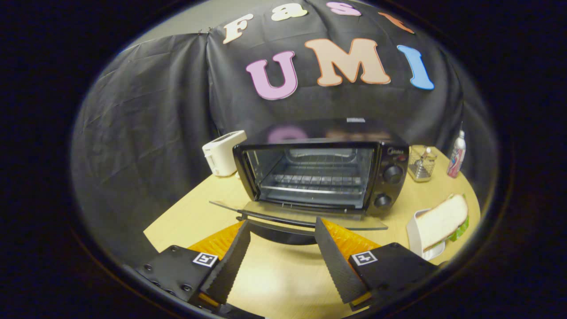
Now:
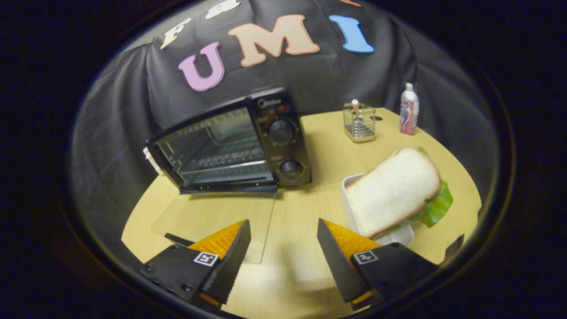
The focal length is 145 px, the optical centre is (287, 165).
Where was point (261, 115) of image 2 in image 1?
[384, 160]
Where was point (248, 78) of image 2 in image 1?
[321, 97]
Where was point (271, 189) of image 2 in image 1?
[359, 216]
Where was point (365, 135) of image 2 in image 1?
[424, 176]
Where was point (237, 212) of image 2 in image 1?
hidden
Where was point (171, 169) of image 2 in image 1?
[253, 181]
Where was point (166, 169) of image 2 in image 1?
[248, 178]
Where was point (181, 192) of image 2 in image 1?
[255, 203]
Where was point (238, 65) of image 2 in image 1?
[313, 82]
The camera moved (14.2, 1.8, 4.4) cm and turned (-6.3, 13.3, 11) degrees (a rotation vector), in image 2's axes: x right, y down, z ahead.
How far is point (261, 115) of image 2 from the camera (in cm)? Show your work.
Match in image 1: (384, 160)
Lens distortion: too large to triangulate
Estimated depth ≈ 18.8 cm
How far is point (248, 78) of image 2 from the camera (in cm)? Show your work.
Match in image 1: (321, 97)
Lens distortion: too large to triangulate
Estimated depth ≈ 60.1 cm
